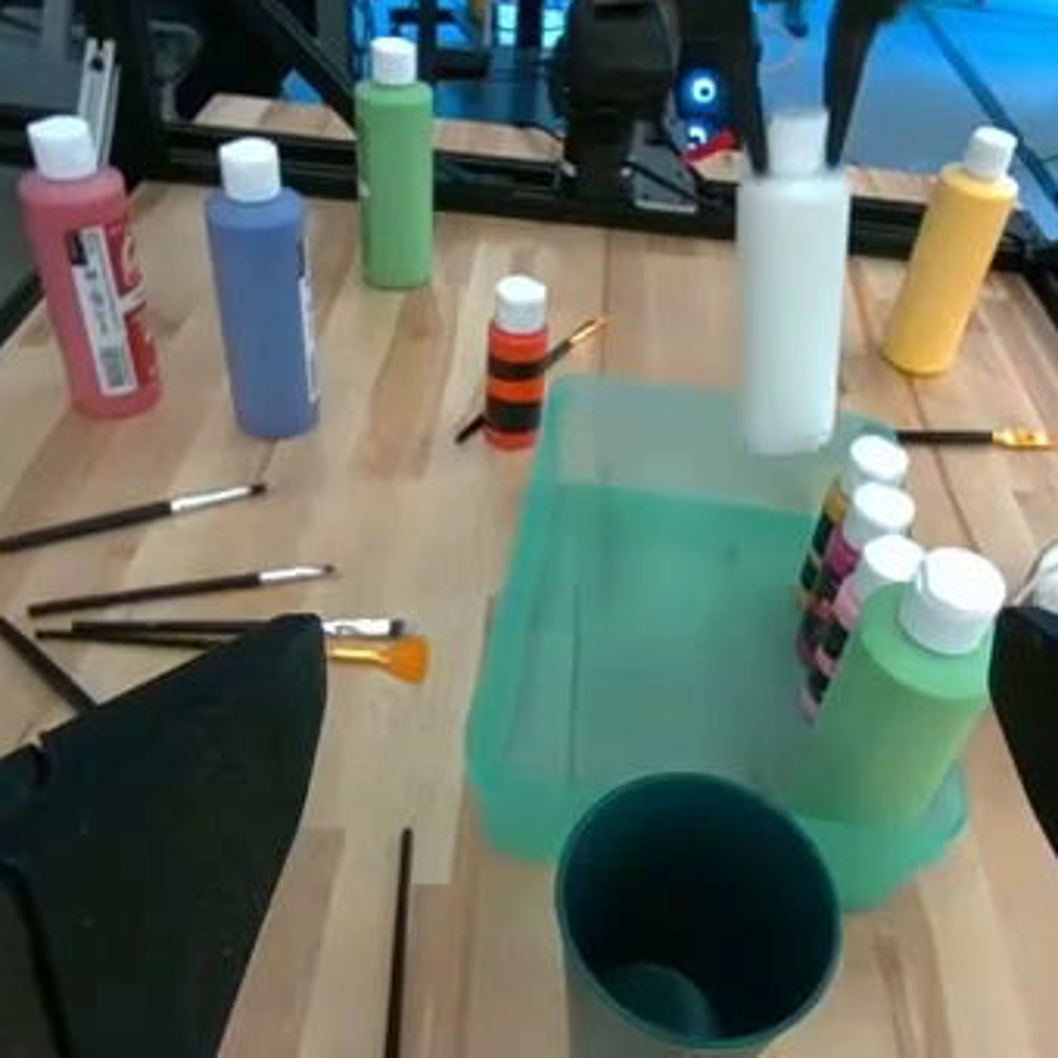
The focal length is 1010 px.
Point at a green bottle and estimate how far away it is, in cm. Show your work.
Location: (390, 98)
Edges: (393, 38), (393, 287)
Span in pixels = 287 - 38 = 249 px
Actual span ≈ 16.3 cm
Distance = focal length · actual span / span in pixels = 1010 · 16.3 / 249 = 66.1 cm
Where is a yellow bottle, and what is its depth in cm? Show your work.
Location: (972, 203)
Edges: (905, 371), (1000, 130)
Span in pixels = √((1000 - 905)² + (371 - 130)²) = 259 px
Actual span ≈ 16.6 cm
Distance = focal length · actual span / span in pixels = 1010 · 16.6 / 259 = 64.7 cm
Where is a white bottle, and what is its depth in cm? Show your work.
Location: (798, 197)
Edges: (793, 110), (793, 452)
Span in pixels = 452 - 110 = 342 px
Actual span ≈ 15.6 cm
Distance = focal length · actual span / span in pixels = 1010 · 15.6 / 342 = 46.1 cm
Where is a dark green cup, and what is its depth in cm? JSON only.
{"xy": [695, 891], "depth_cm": 34.3}
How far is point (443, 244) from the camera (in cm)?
77.2
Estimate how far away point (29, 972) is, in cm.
5.8
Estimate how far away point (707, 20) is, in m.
0.409
